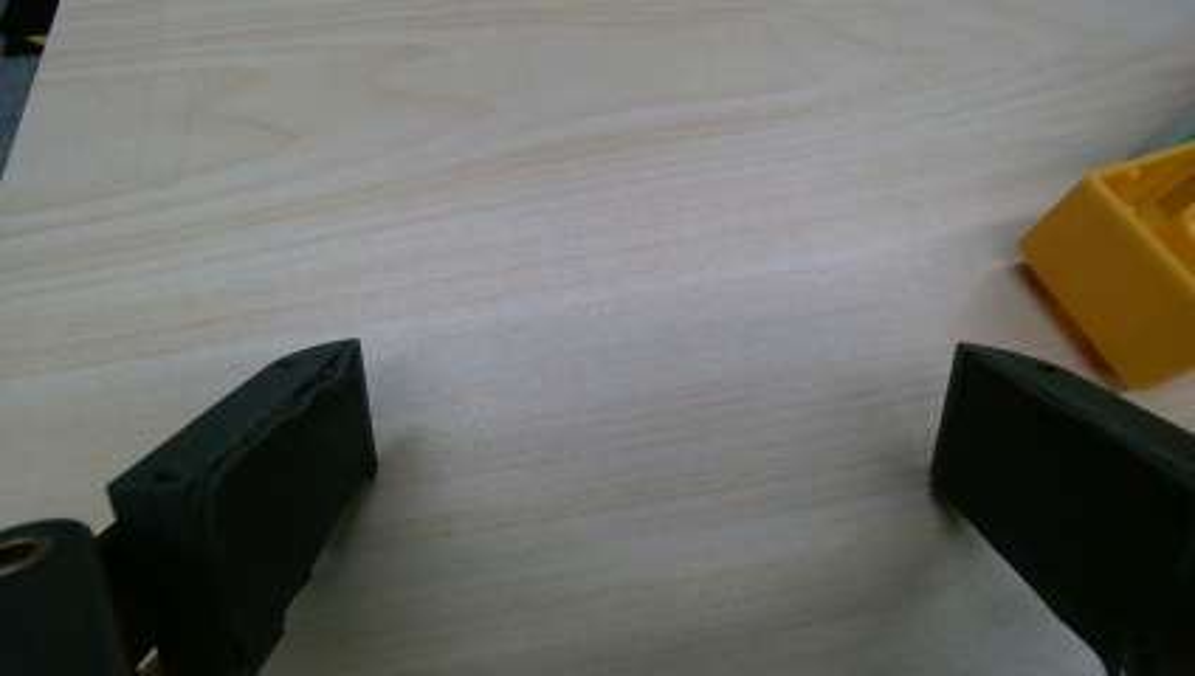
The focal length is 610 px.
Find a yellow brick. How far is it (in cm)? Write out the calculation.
Position in the image: (1120, 266)
Edges: (1106, 170), (1106, 367)
Apparent size = 367 - 170 = 197 px
Physical size ~ 3.2 cm
Distance from the camera = focal length * physical size / apparent size = 610 * 3.2 / 197 = 9.9 cm
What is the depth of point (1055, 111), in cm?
13.3
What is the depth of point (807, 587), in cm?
9.0
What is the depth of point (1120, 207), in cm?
9.4
